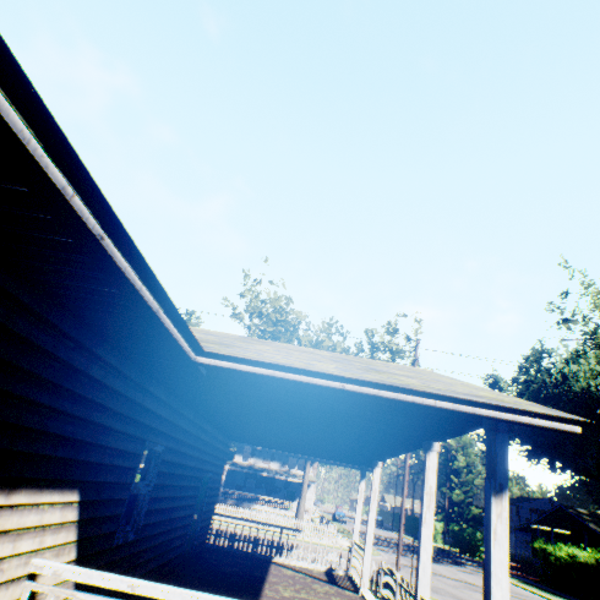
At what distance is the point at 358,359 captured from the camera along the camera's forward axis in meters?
9.31

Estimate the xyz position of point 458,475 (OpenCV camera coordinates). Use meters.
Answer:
(24.60, 27.54, 57.84)

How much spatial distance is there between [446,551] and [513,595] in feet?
73.5

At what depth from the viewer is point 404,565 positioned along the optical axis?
24.1m

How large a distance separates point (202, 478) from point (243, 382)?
21.9 ft

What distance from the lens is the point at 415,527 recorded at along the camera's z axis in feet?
190

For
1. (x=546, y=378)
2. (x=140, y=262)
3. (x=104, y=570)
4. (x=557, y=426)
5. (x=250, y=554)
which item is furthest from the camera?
(x=546, y=378)

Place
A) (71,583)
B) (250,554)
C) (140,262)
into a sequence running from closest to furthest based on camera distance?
1. (140,262)
2. (71,583)
3. (250,554)

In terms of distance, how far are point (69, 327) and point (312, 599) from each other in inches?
331

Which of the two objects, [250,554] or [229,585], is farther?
[250,554]

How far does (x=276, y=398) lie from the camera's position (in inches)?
235

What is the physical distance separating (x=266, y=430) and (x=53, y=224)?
804 centimetres

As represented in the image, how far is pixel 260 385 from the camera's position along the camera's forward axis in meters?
5.37

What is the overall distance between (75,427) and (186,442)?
181 inches

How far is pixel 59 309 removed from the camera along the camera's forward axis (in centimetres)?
392

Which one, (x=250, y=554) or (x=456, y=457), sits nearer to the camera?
(x=250, y=554)

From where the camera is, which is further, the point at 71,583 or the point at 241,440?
the point at 241,440

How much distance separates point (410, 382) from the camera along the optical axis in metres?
4.97

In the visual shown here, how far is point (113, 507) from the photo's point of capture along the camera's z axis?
558cm

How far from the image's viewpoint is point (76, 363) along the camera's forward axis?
429 cm

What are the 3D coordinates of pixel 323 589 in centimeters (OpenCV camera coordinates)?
(63, 764, 955)

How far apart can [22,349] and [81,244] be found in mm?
1764

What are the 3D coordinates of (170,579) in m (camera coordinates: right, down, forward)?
(-2.79, 6.07, 7.94)
